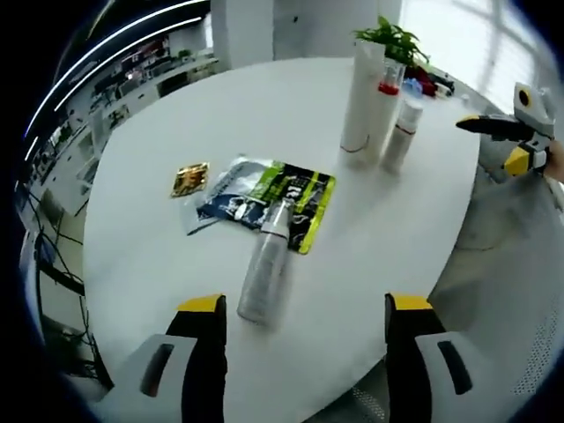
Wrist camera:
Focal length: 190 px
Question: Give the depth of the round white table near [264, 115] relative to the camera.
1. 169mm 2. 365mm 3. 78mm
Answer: 2

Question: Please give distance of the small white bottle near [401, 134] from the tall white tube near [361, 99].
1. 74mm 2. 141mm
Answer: 1

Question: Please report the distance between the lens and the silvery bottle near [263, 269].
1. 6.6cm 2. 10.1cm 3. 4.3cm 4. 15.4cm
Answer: 4

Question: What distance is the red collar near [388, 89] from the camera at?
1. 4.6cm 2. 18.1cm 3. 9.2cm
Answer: 2

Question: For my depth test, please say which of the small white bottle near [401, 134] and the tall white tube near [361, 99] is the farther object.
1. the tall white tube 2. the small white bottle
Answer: 2

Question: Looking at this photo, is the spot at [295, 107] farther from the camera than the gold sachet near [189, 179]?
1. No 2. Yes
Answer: 2

